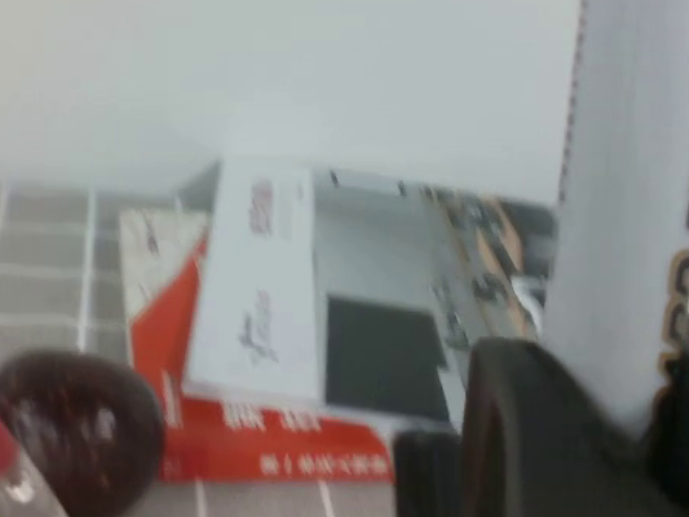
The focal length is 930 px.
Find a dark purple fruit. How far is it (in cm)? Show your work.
Pixel: (85, 417)
Opposite edges: (22, 356), (144, 491)
Apparent size = √((144 − 22)² + (491 − 356)²) = 182 px
True size ≈ 6.2 cm
Distance from the camera = focal length × true size ÷ apparent size = 930 × 6.2 ÷ 182 = 31.7 cm
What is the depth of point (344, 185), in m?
0.533
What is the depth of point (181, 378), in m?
0.382
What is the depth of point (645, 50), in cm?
9.8
